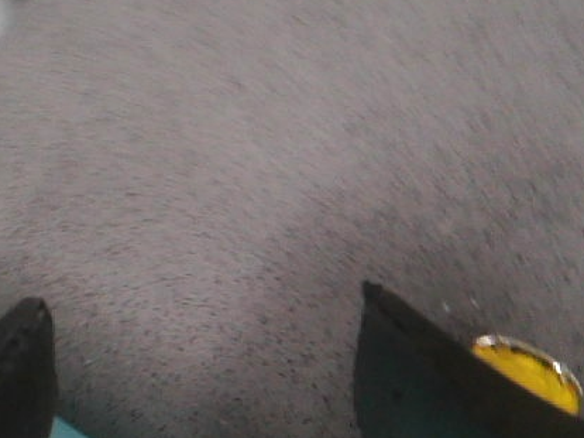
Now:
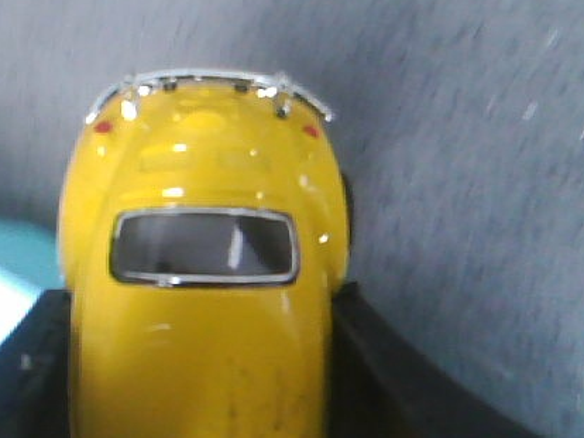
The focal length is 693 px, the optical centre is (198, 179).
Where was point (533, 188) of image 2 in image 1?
hidden
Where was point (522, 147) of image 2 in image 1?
hidden
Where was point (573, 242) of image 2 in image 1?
hidden
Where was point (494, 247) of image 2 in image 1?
hidden
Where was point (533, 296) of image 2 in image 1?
out of view
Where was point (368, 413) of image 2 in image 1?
on the gripper
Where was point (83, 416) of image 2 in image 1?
on the gripper
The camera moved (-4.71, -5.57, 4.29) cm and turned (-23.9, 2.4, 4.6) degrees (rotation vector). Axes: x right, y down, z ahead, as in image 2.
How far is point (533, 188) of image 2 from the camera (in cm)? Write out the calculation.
Same point in image 1: hidden, so can't triangulate
Depth ~ 25.7 cm
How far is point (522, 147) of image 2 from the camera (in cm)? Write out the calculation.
Same point in image 1: hidden, so can't triangulate
Depth ~ 26.0 cm
